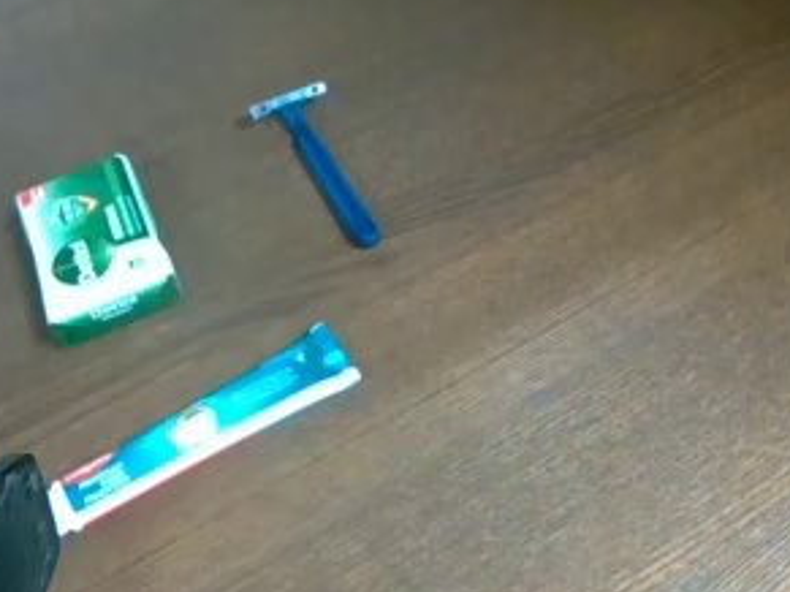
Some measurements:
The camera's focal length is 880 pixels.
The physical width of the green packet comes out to 0.055 m.
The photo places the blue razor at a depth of 0.500 m.
